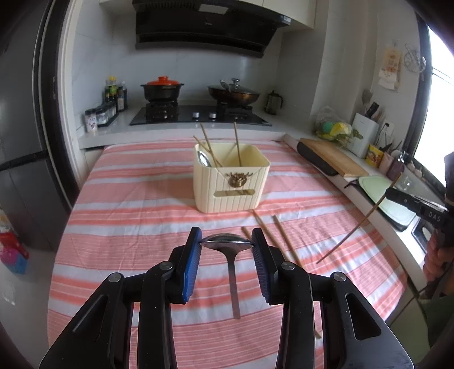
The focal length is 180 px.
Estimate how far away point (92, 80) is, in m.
0.598
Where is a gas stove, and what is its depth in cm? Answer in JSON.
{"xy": [167, 111], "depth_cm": 85.8}
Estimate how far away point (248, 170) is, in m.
0.363
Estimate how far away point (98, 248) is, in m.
0.278
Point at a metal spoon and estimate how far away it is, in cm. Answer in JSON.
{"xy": [229, 243], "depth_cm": 11.7}
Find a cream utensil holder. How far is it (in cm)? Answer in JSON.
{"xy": [221, 190], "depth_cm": 37.8}
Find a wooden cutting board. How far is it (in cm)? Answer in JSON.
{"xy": [327, 150], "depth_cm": 70.0}
